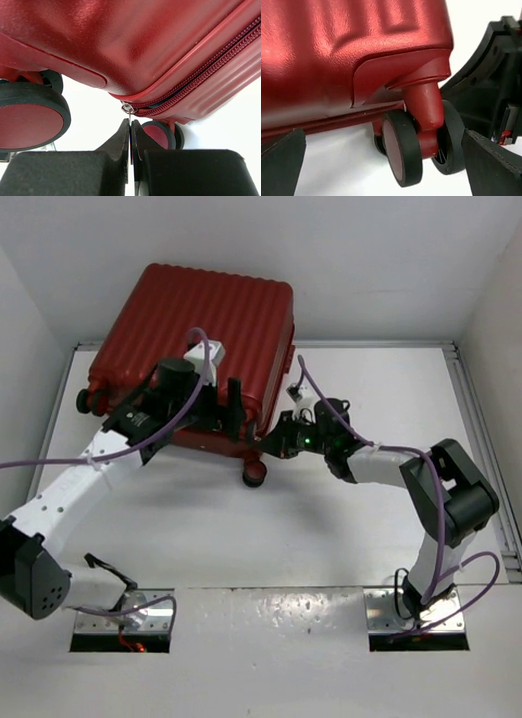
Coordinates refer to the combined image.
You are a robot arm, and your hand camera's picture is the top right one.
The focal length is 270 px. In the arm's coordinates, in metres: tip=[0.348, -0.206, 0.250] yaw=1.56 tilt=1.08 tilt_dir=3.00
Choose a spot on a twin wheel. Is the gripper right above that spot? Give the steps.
Twin wheel: pixel (410, 146)
Going straight down, the gripper lands at: (351, 146)
Error right in the image ≈ 0.024 m
Error up in the image ≈ -0.006 m
Image right, in the arm's axes = (cos(yaw), sin(yaw)) = (cos(1.56), sin(1.56)) = (0.011, 1.000)
Image up, in the arm's axes = (-sin(yaw), cos(yaw)) = (-1.000, 0.011)
Move = error right × image right + error up × image up = 0.024 × (0.011, 1.000) + (-0.006) × (-1.000, 0.011) = (0.006, 0.024) m
Goal = tip + move = (0.348, -0.206) + (0.006, 0.024) = (0.354, -0.182) m
Distance to move = √(0.006² + 0.024²) = 0.025 m
Lined up (within 0.02 m)? 0.025 ≥ 0.02, so no
